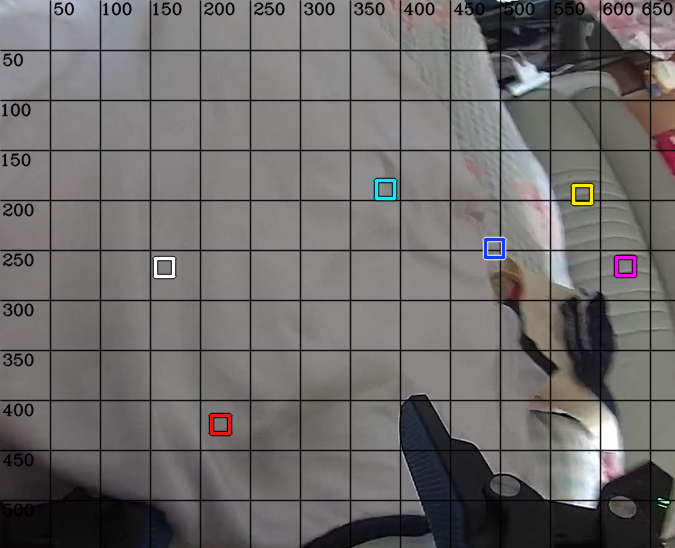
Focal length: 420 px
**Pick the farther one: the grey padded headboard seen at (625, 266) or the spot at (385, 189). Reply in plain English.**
Depth comparison of the grey padded headboard seen at (625, 266) and the spot at (385, 189): the farther is the grey padded headboard seen at (625, 266).

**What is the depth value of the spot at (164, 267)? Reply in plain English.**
The spot at (164, 267) has a depth from the camera of 10.9 cm.

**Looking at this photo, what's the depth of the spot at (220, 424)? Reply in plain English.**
The camera sees the spot at (220, 424) at a depth of 10.9 cm.

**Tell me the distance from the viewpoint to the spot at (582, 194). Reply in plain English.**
Relative to the camera, the spot at (582, 194) sits at a depth of 104.3 cm.

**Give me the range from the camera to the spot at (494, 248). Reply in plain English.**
The distance from the camera to the spot at (494, 248) is 59.0 cm.

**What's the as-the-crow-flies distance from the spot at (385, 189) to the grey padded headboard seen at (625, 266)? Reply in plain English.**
The estimated distance from the grey padded headboard seen at (625, 266) to the spot at (385, 189) is 93.5 cm.

